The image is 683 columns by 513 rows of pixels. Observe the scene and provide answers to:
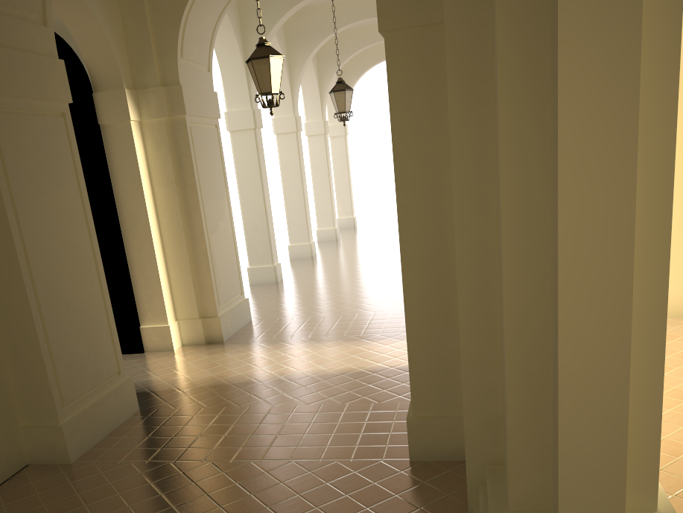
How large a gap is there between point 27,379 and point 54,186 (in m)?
2.02

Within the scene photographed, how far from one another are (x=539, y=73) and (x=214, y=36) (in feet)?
29.3

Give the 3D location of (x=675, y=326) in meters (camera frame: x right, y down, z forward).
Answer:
(4.65, 0.98, 9.07)

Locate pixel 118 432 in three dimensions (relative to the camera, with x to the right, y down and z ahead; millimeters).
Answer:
(-2559, 1985, 7221)

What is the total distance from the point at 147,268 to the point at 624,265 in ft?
28.0

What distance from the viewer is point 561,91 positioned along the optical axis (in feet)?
10.4

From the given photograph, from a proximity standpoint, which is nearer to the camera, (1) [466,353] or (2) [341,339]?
(1) [466,353]

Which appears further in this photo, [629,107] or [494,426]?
[494,426]

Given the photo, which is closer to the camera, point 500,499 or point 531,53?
point 531,53

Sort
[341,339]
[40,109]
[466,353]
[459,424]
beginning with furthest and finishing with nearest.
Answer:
[341,339]
[40,109]
[459,424]
[466,353]

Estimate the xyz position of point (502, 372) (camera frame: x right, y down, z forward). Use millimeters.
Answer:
(1073, 765, 4290)

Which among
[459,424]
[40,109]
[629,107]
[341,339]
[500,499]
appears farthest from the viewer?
[341,339]

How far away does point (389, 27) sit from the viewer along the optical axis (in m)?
5.27

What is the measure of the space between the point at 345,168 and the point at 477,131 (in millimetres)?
22748

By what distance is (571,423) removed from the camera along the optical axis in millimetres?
3377

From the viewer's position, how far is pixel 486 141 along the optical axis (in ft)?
14.2

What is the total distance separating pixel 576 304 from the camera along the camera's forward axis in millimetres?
3286

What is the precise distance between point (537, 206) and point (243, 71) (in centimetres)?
1270

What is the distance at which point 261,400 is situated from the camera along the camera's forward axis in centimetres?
781

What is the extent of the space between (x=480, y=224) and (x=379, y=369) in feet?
14.7

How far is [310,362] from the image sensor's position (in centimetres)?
915

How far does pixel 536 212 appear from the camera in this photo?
359 cm

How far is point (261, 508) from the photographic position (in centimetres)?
516
